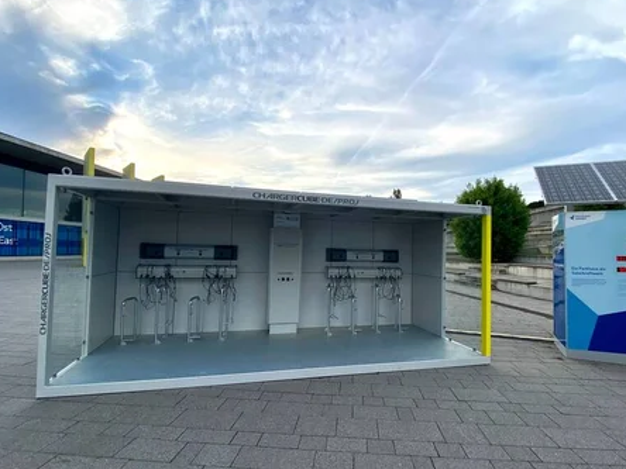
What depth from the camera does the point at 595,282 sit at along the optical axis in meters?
5.15

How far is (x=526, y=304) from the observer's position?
10553mm

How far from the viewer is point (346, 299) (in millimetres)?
6753

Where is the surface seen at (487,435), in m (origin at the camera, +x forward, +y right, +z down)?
(3.03, 1.43, 1.65)

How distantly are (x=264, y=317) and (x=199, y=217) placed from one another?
1.95 meters

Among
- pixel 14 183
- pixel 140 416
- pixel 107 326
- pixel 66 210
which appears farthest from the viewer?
pixel 14 183

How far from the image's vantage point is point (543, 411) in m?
3.49

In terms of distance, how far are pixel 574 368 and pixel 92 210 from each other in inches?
259

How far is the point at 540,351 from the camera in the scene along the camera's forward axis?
5649mm

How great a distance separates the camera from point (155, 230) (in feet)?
19.8

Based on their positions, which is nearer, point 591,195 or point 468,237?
point 591,195

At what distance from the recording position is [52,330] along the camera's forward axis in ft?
13.1

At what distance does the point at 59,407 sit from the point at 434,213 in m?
4.73

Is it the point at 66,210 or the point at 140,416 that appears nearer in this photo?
the point at 140,416

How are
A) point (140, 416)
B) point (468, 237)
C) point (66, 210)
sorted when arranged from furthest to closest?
1. point (468, 237)
2. point (66, 210)
3. point (140, 416)

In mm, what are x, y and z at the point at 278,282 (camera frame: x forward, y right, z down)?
(6151, -532, 773)

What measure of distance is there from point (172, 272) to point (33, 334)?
2.72 m

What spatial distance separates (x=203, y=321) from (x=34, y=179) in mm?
24496

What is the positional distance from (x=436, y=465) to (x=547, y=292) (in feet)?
34.9

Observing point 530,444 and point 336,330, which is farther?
point 336,330

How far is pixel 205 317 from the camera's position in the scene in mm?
6259

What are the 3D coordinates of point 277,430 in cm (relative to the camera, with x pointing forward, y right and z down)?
(316, -29, 162)

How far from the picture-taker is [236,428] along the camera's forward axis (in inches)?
125
